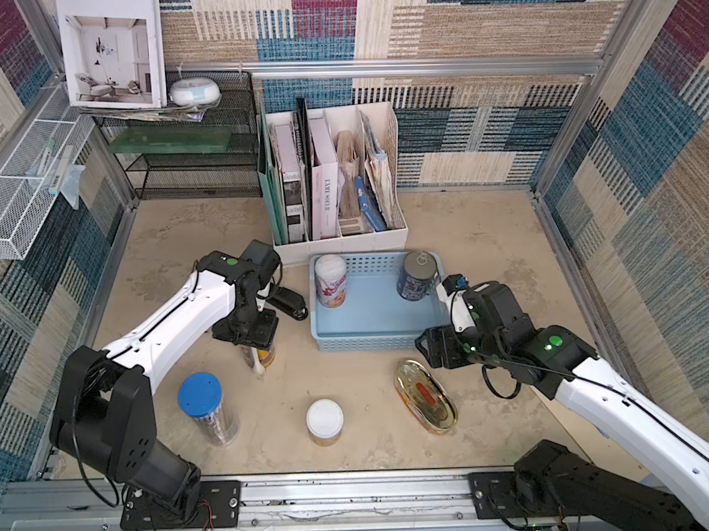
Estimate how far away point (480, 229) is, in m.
1.15
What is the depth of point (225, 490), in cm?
75.8
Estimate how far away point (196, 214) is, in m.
1.19
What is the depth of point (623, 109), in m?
0.93
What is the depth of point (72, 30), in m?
0.78
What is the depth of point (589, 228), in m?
1.06
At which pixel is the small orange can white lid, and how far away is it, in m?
(324, 418), 0.778 m
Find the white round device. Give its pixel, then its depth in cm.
(192, 90), 86.9 cm
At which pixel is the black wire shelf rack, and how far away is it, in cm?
(204, 145), 95.7 cm
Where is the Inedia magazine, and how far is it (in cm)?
(111, 14), 78.1 cm
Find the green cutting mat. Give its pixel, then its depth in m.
(198, 140), 1.031 m
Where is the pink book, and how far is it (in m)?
(325, 218), 1.047 m
